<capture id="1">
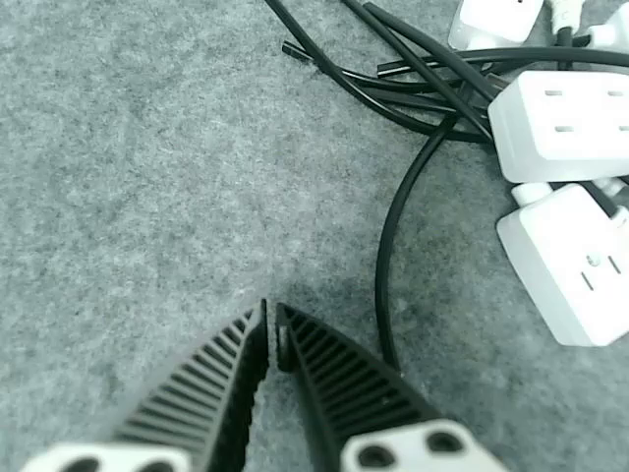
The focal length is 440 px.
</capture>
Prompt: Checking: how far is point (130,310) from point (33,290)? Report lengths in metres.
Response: Close to 0.031 m.

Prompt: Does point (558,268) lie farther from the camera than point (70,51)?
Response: no

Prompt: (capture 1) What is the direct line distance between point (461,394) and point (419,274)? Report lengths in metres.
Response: roughly 0.039 m

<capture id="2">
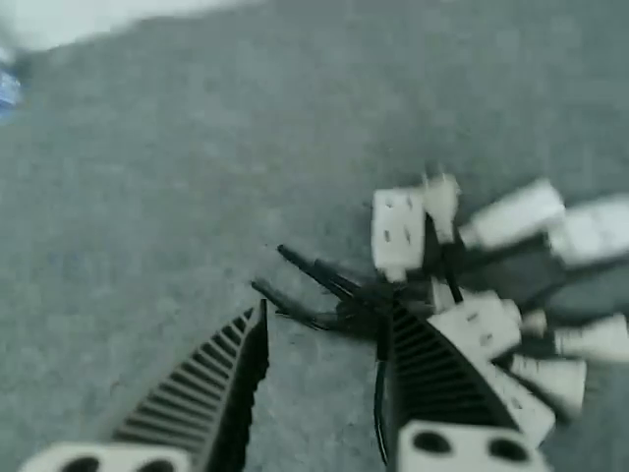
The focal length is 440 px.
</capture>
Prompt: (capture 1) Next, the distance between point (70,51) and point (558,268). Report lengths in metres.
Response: Around 0.181 m.

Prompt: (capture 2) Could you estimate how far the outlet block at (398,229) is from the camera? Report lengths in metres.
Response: Looks like 0.273 m.

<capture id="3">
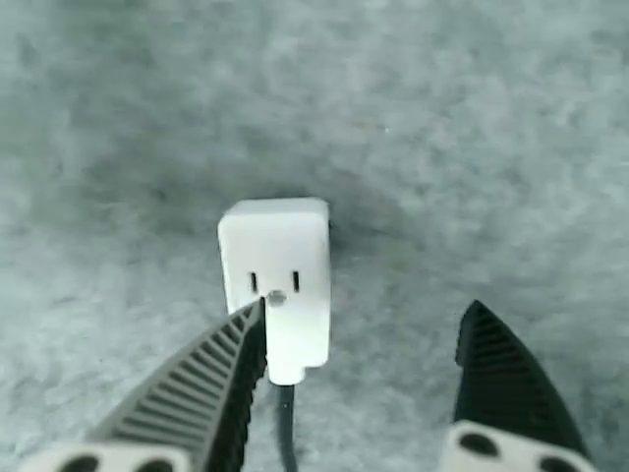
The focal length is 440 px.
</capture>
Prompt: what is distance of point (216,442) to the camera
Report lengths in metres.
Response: Roughly 0.079 m.

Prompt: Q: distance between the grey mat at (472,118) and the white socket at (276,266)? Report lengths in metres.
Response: Approximately 0.069 m.

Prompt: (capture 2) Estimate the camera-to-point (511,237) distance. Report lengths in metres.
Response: It's about 0.260 m away.

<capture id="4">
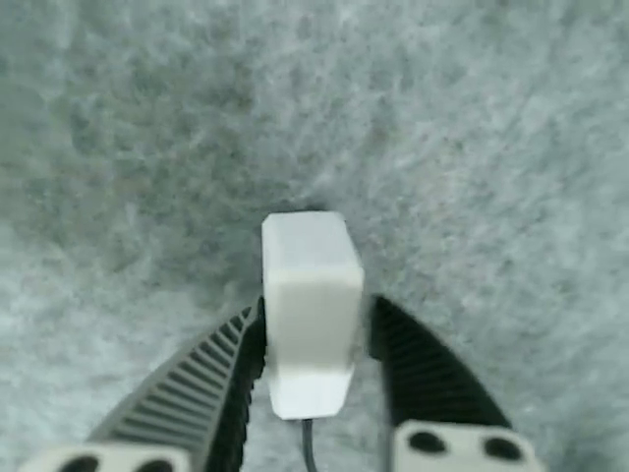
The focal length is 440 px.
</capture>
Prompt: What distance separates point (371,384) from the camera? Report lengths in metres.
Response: Maybe 0.159 m.

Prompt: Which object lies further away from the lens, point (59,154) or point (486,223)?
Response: Point (486,223) is the more distant one.

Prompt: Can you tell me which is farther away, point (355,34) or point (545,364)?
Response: I think point (545,364).

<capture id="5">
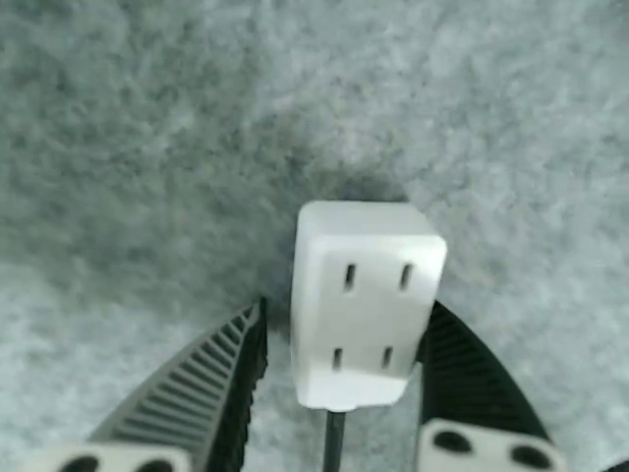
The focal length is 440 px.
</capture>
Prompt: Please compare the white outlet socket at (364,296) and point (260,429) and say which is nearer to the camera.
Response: the white outlet socket at (364,296)

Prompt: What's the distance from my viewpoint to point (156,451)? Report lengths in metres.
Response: Somewhere near 0.073 m.

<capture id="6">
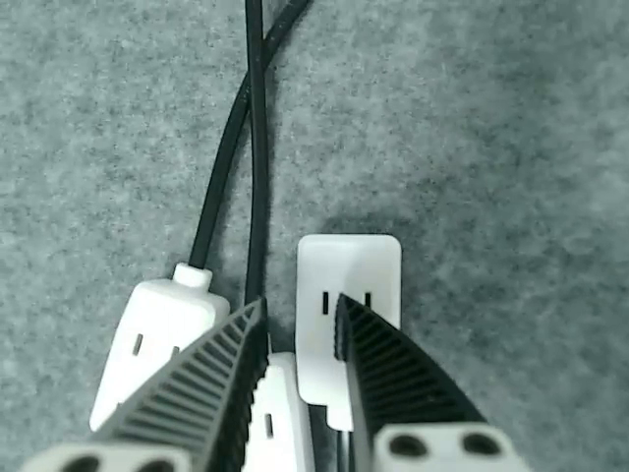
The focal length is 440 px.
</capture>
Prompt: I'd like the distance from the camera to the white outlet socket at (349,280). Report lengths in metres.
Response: It's about 0.138 m away.

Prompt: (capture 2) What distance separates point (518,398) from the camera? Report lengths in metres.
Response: 0.233 m, roughly.

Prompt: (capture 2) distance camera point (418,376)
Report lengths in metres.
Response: The camera is 0.094 m from point (418,376).

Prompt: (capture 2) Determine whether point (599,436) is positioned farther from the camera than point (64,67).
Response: no

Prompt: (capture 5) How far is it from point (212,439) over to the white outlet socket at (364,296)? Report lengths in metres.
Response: My estimate is 0.040 m.

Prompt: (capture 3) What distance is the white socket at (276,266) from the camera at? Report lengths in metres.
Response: Depth: 0.128 m.

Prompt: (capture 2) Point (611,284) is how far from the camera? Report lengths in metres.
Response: Close to 0.247 m.

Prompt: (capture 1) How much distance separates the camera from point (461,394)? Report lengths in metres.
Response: Looks like 0.140 m.

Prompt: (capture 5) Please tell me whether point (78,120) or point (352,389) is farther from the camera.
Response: Probably point (352,389).

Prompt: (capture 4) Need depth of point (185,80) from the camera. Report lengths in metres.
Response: The camera is 0.097 m from point (185,80).

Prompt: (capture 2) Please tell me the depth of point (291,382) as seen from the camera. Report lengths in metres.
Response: Roughly 0.263 m.

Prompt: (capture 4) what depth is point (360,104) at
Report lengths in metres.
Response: Depth: 0.104 m.

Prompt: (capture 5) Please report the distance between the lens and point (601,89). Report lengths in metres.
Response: Maybe 0.096 m.

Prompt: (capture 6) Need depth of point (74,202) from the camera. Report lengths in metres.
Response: The depth is 0.170 m.

